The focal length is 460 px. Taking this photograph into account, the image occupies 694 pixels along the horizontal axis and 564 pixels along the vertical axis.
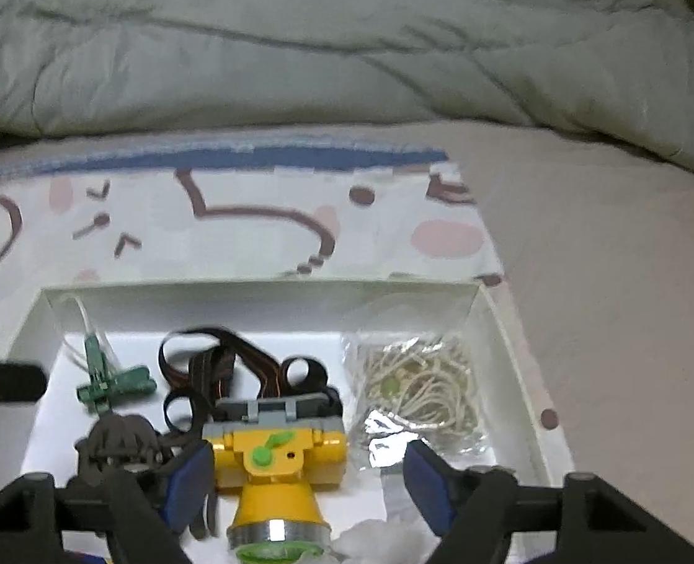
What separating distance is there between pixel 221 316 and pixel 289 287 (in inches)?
2.07

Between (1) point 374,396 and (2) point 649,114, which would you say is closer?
(1) point 374,396

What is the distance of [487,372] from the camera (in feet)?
0.946

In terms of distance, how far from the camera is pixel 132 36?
546 millimetres

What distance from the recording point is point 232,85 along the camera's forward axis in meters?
0.545

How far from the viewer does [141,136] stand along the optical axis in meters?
0.558

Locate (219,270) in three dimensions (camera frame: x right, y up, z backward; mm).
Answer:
(-102, 10, -361)

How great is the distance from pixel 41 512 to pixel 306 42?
0.614m

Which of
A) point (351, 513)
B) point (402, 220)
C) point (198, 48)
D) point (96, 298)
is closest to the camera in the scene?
point (351, 513)

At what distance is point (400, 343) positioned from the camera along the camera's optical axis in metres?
0.291

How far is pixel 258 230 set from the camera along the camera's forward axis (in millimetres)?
394

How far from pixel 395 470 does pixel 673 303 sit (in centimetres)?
36.6

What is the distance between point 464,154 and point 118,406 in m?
0.480

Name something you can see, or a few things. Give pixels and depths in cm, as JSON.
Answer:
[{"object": "white shallow box", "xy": [516, 404], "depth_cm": 25.1}]

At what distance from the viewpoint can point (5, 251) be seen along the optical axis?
35.0 cm

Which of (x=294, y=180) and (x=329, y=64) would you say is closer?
(x=294, y=180)

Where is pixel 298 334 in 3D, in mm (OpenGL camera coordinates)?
(-34, -37, -319)

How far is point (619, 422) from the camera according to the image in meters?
0.296
